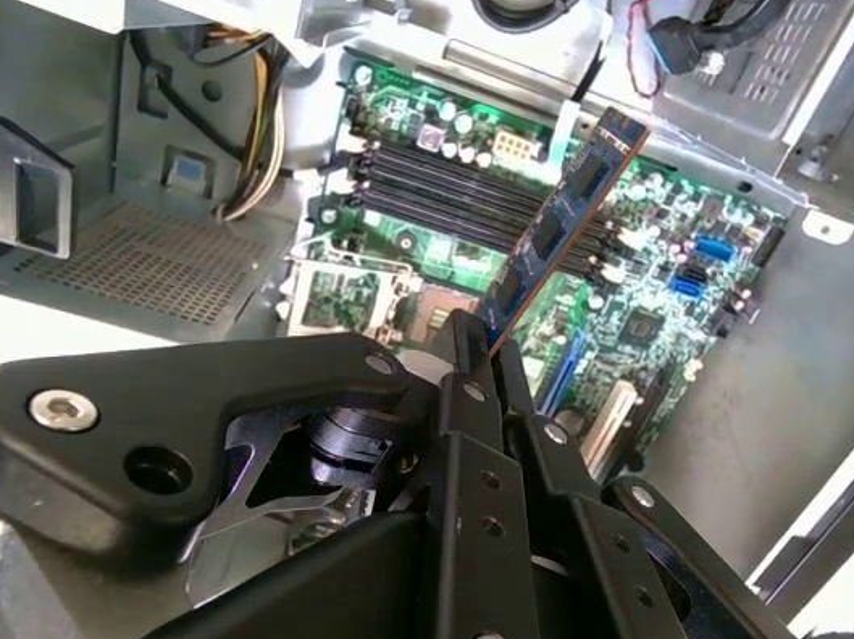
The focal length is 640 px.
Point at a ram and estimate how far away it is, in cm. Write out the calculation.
Position in the image: (569, 205)
Edge pixels: (488, 325), (629, 117)
Span in the image = √((629 - 488)² + (325 - 117)²) = 251 px
Actual span ≈ 5.5 cm
Depth = focal length · actual span / span in the image = 640 · 5.5 / 251 = 14.0 cm
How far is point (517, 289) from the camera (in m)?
0.150
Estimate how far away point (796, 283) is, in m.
0.331
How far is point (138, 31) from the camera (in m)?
0.303
